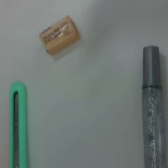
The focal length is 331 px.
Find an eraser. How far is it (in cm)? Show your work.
Location: (59, 34)
Edge pixels: (43, 46), (76, 26)
Span in the image = √((76 - 43)² + (46 - 26)²) = 39 px
True span ≈ 3.3 cm
Depth = focal length × true span / span in the image = 331 × 3.3 / 39 = 28.0 cm
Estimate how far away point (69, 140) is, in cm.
27.3
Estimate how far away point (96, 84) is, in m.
0.28
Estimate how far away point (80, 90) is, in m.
0.28
